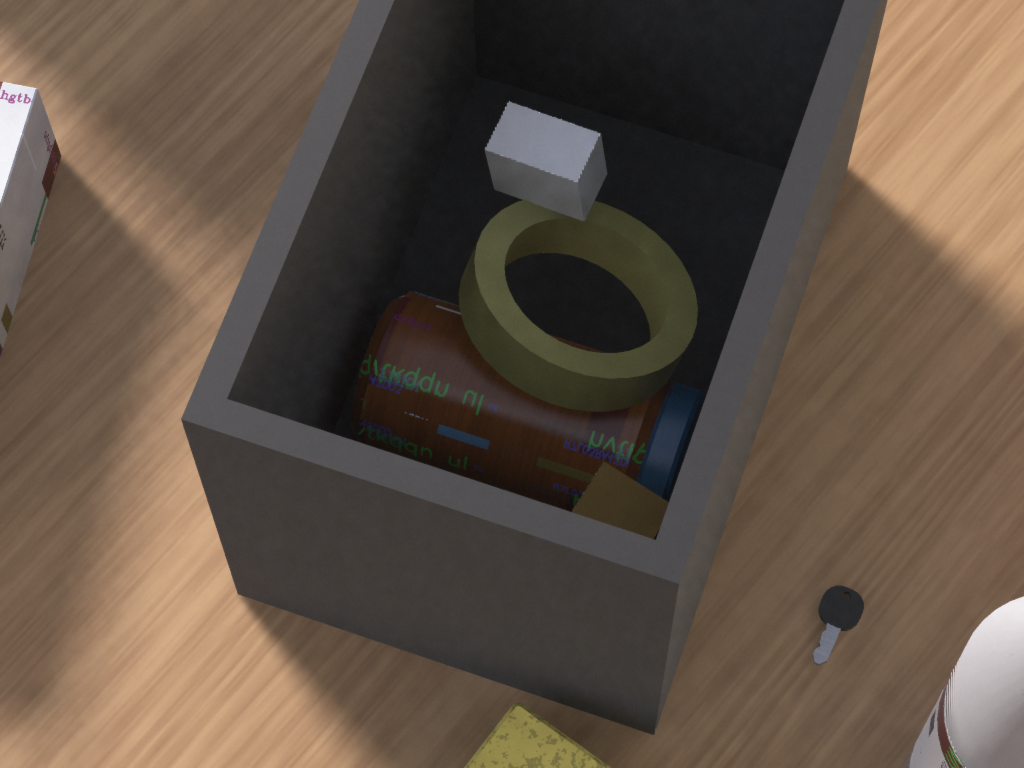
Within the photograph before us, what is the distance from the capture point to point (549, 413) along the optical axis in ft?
3.939

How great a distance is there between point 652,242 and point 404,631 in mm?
206

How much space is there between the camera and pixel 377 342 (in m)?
1.215

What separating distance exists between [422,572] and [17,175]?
0.296m

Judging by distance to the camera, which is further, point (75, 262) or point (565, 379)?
point (75, 262)

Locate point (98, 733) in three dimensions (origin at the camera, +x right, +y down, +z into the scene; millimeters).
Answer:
(-185, 156, 1226)

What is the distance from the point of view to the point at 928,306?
51.27 inches

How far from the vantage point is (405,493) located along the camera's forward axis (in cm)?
103.5

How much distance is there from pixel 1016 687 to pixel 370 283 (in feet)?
1.261

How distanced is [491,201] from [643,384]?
6.88 inches

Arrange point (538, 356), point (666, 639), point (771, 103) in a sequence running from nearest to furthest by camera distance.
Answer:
1. point (666, 639)
2. point (538, 356)
3. point (771, 103)

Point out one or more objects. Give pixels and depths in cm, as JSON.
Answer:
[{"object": "block", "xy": [546, 161], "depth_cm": 118.5}]

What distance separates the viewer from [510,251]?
1.215 metres

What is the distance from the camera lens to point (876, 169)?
1.330m

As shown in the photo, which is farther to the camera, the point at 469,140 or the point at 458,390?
the point at 469,140

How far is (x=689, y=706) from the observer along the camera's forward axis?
4.034 feet

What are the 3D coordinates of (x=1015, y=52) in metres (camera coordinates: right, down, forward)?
(0.249, -0.164, 1.353)

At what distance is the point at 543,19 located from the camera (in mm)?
1273
